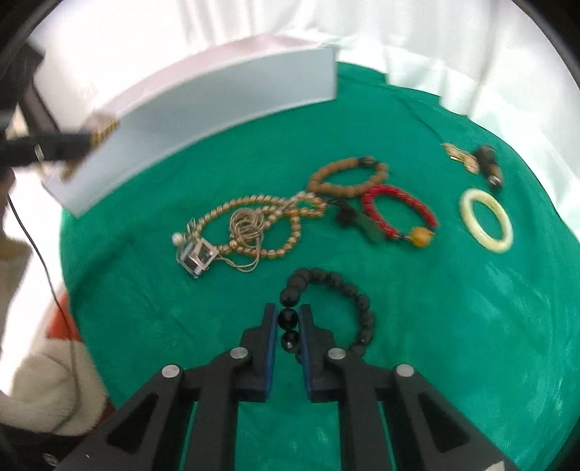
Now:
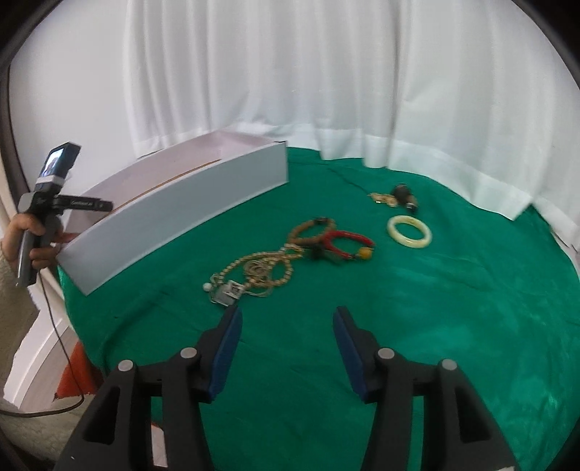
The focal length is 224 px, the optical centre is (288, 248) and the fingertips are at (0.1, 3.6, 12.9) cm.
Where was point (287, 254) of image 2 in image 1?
[300, 208]
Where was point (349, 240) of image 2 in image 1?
[402, 205]
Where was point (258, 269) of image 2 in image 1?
[247, 225]
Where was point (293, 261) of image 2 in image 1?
[306, 221]
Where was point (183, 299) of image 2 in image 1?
[148, 254]
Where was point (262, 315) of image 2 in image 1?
[234, 301]
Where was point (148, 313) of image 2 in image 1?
[107, 269]
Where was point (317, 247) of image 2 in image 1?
[349, 207]
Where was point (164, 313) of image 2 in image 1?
[121, 272]
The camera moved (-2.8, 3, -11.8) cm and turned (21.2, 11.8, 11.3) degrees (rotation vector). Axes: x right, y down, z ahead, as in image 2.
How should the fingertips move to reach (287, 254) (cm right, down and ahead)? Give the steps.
Same point in image 1: (300, 208)
Lens distortion: small
With the camera's turn undone = (300, 208) rotated by (-21.2, -11.8, -11.3) degrees = (253, 295)
Shift in y = 295 - 254 = 41 px
Pixels from centre = 295 - 248 = 47 px
Depth = (focal length · move down - pixels from centre · move ahead) / shift = (224 · 3 - 47 · (-11.8)) / 41 = (672 - (-554.6)) / 41 = 1226.6 / 41 = 29.9 cm
Right of the camera = (x - centre x) · depth / focal length = (287 - 288) · 29.9 / 224 = -0.1 cm
Down from the camera = (y - centre y) · depth / focal length = (254 - 248) · 29.9 / 224 = 0.8 cm
Offset = (right, down, depth) - fingertips = (-0.1, 0.8, 29.9) - (0.1, 3.6, 12.9) = (-0.2, -2.8, 17.0) cm
If I closed now, would that point be between the fingertips? no
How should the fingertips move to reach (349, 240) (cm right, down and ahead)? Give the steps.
Same point in image 1: (402, 205)
Lens distortion: too large to triangulate
Depth ≈ 33.3 cm
Right of the camera ≈ 9.2 cm
Down from the camera ≈ -1.3 cm
Offset = (right, down, depth) - fingertips = (9.2, -1.3, 33.3) - (0.1, 3.6, 12.9) = (9.1, -4.9, 20.4) cm
If I closed now, would that point be between the fingertips? no
